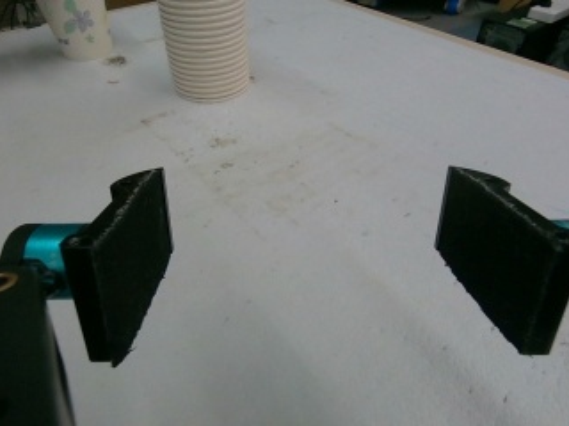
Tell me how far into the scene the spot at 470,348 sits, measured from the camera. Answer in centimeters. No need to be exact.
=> 18 cm
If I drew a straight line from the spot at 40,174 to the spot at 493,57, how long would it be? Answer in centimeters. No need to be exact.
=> 45 cm
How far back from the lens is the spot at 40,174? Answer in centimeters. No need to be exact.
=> 27 cm
